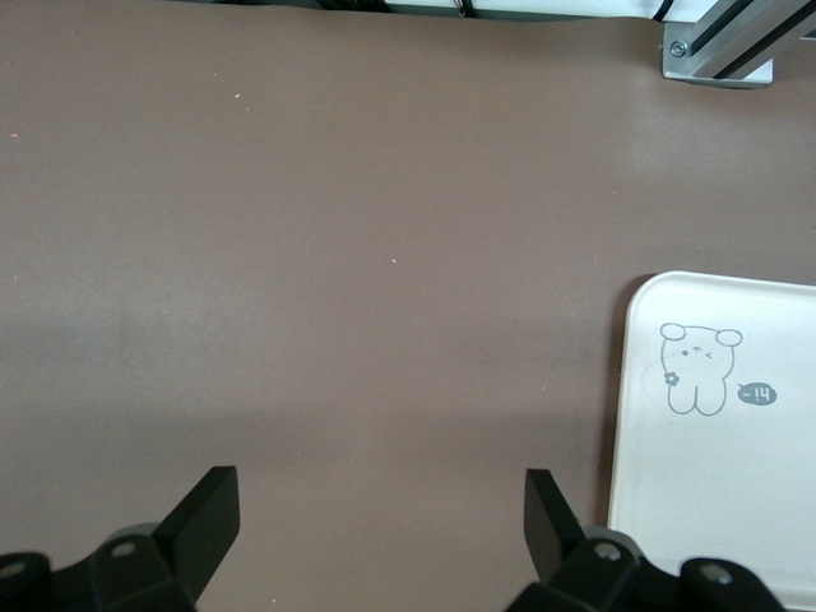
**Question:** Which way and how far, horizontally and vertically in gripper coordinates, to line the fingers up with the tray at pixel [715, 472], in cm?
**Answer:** 22.3 centimetres right / 6.6 centimetres down

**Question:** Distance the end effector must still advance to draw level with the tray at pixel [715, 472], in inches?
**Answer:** 6.8 inches

